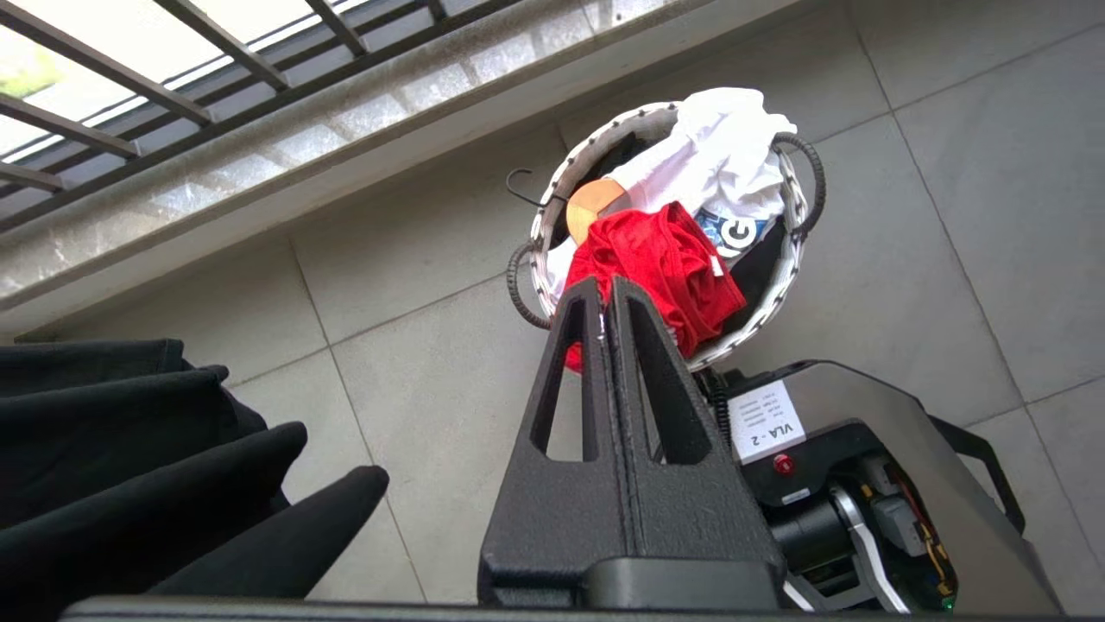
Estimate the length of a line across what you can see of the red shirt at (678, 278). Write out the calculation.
Actual size ≈ 22.8 cm
Opposite edges: (590, 227), (735, 311)
Size in pixels = √((735 − 590)² + (311 − 227)²) = 168 px
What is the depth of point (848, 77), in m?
1.086
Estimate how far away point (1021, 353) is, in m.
1.074
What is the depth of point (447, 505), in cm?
119.7
